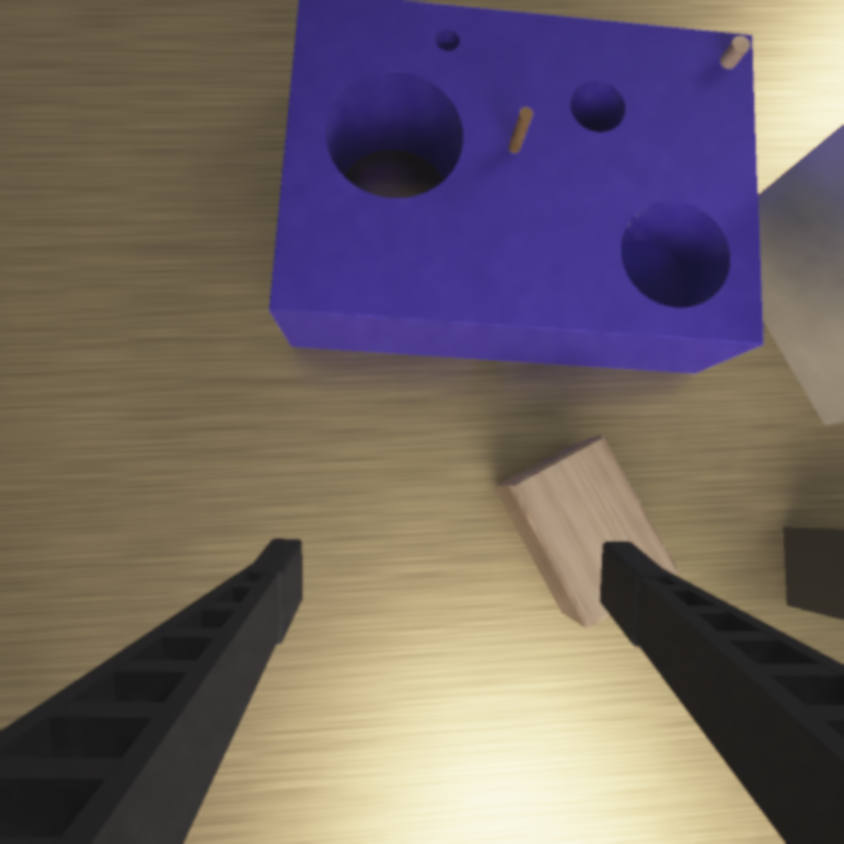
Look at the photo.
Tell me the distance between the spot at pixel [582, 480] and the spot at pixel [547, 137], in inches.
roughly 4.8 inches

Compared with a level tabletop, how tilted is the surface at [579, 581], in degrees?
roughly 0°

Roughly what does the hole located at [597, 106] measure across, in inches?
roughly 0.8 inches

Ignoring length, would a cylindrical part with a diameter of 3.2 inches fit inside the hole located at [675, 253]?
nope

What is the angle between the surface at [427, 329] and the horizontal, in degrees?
roughly 90°

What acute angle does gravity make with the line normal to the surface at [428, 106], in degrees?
roughly 90°

